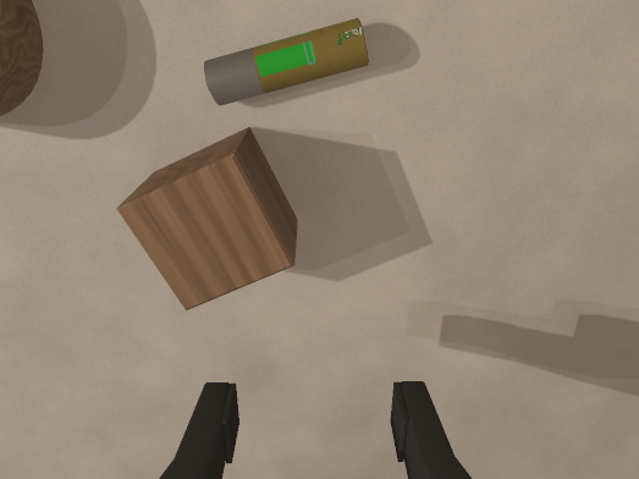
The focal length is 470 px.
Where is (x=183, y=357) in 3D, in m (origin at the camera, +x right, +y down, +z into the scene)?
(-0.059, 0.051, 0.207)

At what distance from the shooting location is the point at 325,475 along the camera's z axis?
0.239 metres

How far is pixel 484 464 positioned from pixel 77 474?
0.662 feet

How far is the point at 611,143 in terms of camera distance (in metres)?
0.170

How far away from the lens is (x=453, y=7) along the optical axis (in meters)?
0.151

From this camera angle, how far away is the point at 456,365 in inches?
8.31

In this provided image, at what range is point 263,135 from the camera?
0.548ft

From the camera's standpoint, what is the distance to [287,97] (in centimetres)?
16.2

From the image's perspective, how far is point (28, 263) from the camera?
186mm

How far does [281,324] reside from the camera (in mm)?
200

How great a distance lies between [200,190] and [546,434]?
0.203m

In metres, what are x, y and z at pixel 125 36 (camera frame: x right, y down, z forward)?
(-0.062, -0.065, 0.153)
